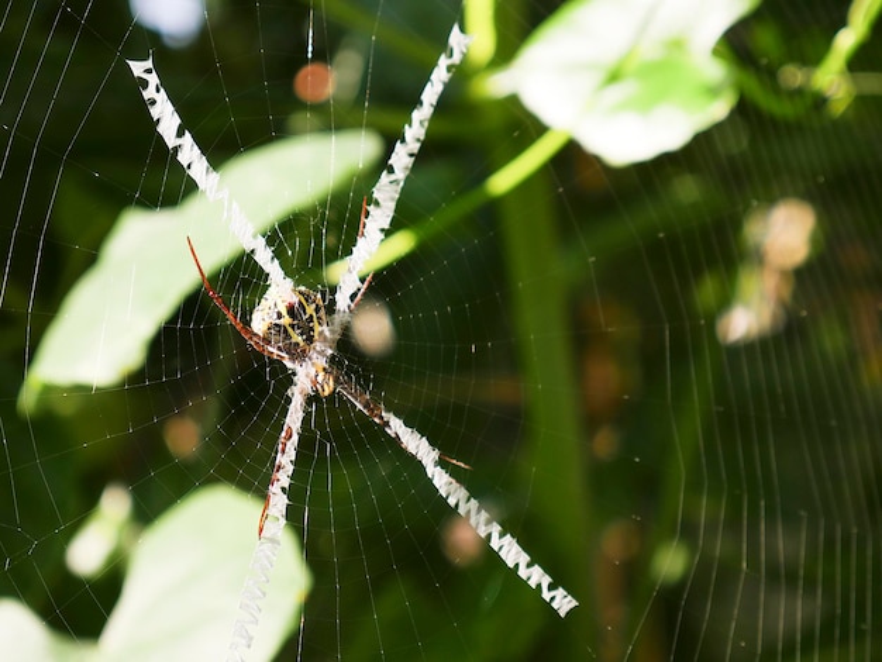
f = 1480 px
what is distance of the green leaf near (165,258) to the camera
Answer:
8.1 in
